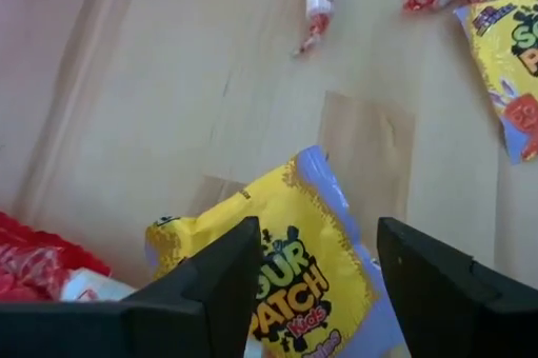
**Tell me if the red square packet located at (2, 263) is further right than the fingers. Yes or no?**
No

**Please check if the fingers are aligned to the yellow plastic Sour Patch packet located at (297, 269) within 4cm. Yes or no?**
Yes

